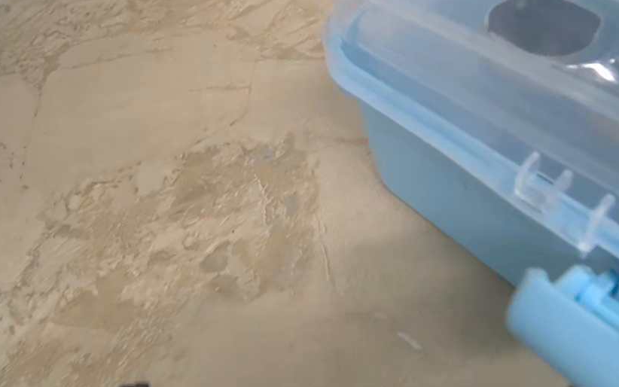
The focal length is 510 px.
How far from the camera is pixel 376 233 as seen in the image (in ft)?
0.704

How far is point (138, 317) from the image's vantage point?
225 mm

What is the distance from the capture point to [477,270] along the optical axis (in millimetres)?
194

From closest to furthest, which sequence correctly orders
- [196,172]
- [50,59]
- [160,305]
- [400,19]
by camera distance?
[400,19], [160,305], [196,172], [50,59]

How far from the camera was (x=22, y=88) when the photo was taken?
1.117 ft

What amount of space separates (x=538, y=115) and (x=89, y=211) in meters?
0.220

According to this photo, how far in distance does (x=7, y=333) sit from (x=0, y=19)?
26.7 cm

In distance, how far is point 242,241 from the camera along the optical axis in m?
0.231

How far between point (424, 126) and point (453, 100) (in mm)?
12

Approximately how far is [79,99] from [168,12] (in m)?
0.081

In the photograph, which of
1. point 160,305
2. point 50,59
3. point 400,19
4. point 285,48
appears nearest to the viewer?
point 400,19

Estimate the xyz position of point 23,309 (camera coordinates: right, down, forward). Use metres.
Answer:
(-0.124, 0.046, 0.244)

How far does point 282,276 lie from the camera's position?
216mm

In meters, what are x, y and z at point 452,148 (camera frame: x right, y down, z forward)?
(0.042, -0.013, 0.143)

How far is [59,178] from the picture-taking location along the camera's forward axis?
284 mm

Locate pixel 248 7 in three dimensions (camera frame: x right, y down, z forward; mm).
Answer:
(-39, -116, 327)

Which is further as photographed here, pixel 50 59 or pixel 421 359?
pixel 50 59

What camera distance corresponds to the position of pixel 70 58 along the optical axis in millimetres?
346

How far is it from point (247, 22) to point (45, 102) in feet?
0.434

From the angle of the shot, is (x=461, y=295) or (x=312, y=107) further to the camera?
(x=312, y=107)

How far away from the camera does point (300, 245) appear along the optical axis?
0.221 metres

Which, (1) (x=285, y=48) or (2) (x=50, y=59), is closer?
(1) (x=285, y=48)
